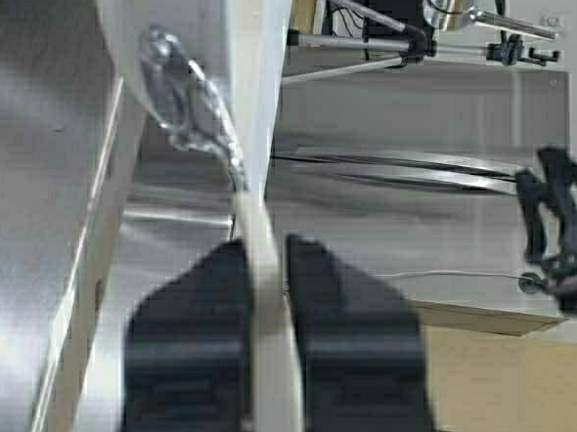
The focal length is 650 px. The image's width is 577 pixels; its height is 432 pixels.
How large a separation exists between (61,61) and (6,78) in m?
0.032

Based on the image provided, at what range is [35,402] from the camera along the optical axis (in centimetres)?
30.9

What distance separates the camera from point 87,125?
35.6 cm

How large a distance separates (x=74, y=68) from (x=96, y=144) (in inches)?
1.96

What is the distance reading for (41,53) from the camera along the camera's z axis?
374 mm

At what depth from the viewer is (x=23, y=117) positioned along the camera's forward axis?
1.176 ft

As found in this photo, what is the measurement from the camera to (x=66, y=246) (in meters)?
0.334

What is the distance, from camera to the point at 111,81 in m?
0.363

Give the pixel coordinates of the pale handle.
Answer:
(262, 263)

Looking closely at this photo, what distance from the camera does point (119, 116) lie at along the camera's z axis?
1.175 feet

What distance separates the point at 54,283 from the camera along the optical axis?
329mm

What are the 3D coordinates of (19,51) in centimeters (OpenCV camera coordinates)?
(-15.4, -9.4, 37.4)

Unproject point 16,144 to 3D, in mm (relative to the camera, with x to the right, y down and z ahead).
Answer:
(-147, -39, 353)

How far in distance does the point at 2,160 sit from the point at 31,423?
14.0 centimetres

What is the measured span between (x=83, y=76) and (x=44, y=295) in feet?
0.410
